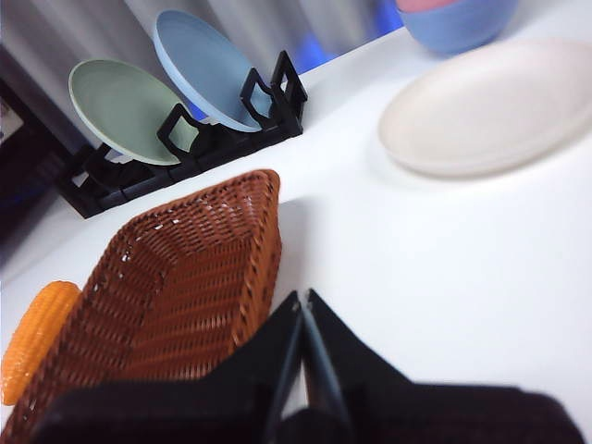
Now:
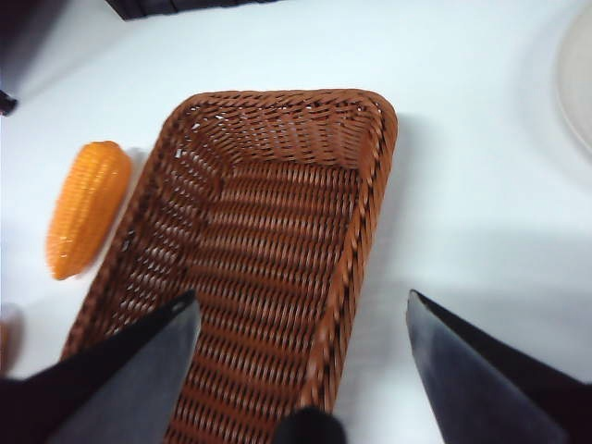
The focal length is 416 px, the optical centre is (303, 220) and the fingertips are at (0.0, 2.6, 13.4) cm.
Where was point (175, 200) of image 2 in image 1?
[120, 291]
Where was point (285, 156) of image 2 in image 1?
[212, 243]
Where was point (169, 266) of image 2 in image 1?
[116, 347]
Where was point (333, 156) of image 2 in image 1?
[246, 228]
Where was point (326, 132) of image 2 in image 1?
[237, 209]
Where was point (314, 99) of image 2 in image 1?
[223, 185]
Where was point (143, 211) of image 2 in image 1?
[92, 298]
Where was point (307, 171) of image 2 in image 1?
[230, 246]
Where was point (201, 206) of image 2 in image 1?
[144, 298]
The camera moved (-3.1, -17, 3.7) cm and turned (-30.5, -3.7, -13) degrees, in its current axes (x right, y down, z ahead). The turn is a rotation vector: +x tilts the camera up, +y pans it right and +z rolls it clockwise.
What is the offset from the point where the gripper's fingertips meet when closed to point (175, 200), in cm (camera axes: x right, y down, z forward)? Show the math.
Same point in image 1: (120, 291)
Lens distortion: small
Corrected for the turn = (120, 291) rotated by (30.5, 3.7, 13) degrees = (153, 21)
Disparity in y = 21 - 200 = -179 px
Pixels from centre = 21 - 220 = -199 px
Depth = (focal length * move down - pixels from centre * move ahead) / disparity = (416 * (-17) - (-199) * 3.7) / (-179) = (-7072 - (-736.3)) / (-179) = -6335.7 / (-179) = 35.4 cm
Right of the camera = (x - centre x) * depth / focal length = (175 - 303) * 35.4 / 416 = -10.9 cm
Down from the camera = (y - centre y) * depth / focal length = (200 - 220) * 35.4 / 416 = -1.7 cm
From the fingertips = (right, down, depth) - fingertips = (-10.9, -1.7, 35.4) - (0.0, 2.6, 13.4) = (-10.9, -4.3, 22.0) cm
Would the fingertips close on that exact spot? no
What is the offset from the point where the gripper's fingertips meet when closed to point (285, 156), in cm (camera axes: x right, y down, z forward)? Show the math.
Same point in image 1: (212, 243)
Lens distortion: small
Corrected for the turn = (212, 243) rotated by (30.5, 3.7, 13) degrees = (254, -14)
Disparity in y = -14 - 156 = -170 px
Pixels from centre = -14 - 220 = -234 px
Depth = (focal length * move down - pixels from centre * move ahead) / disparity = (416 * (-17) - (-234) * 3.7) / (-170) = (-7072 - (-865.8)) / (-170) = -6206.2 / (-170) = 36.5 cm
Right of the camera = (x - centre x) * depth / focal length = (285 - 303) * 36.5 / 416 = -1.6 cm
Down from the camera = (y - centre y) * depth / focal length = (156 - 220) * 36.5 / 416 = -5.6 cm
From the fingertips = (right, down, depth) - fingertips = (-1.6, -5.6, 36.5) - (0.0, 2.6, 13.4) = (-1.6, -8.2, 23.1) cm
Would the fingertips close on that exact spot? no
